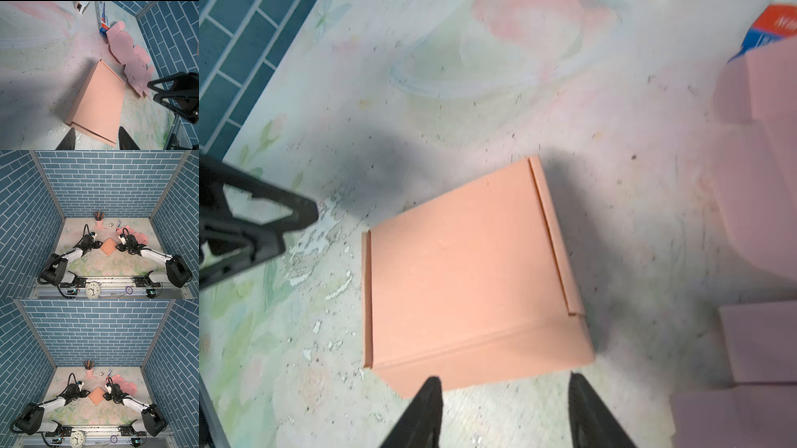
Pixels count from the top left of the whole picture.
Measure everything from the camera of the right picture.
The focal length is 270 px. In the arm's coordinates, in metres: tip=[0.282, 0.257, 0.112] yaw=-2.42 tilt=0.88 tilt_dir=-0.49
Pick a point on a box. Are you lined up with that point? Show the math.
Box: pixel (470, 281)
Where the gripper would land, going straight down: (553, 366)
Offset right in the image ≈ -0.043 m
Offset up in the image ≈ 0.048 m
Image right, in the arm's axes = (cos(yaw), sin(yaw)) = (cos(-2.42), sin(-2.42)) = (-0.751, -0.661)
Image up, in the arm's axes = (-sin(yaw), cos(yaw)) = (0.661, -0.751)
Move = offset right × image right + offset up × image up = -0.043 × (-0.751, -0.661) + 0.048 × (0.661, -0.751) = (0.064, -0.008) m
Target = tip + move = (0.282, 0.257) + (0.064, -0.008) = (0.346, 0.249) m
Length of the move = √(0.064² + (-0.008)²) = 0.064 m
Lined up (within 0.02 m)? 0.064 ≥ 0.02, so no
